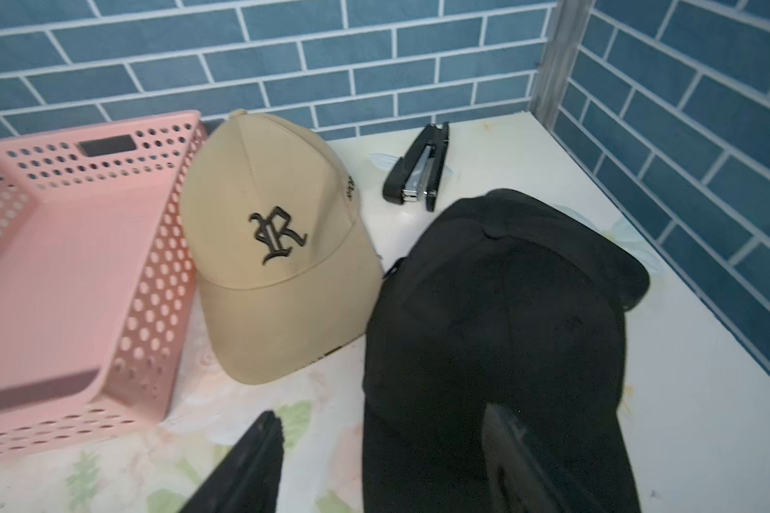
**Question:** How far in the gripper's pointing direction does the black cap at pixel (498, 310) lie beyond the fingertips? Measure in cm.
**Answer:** 9.1

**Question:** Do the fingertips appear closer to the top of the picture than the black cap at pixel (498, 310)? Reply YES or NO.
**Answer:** NO

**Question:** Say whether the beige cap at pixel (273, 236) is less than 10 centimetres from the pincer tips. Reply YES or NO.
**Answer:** NO

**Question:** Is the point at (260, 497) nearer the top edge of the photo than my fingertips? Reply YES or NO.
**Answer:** NO

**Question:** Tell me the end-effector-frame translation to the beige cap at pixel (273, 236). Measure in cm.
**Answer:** left 9.2, down 4.0, forward 19.2

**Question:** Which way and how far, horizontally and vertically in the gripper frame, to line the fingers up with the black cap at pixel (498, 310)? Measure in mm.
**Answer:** right 72, down 35

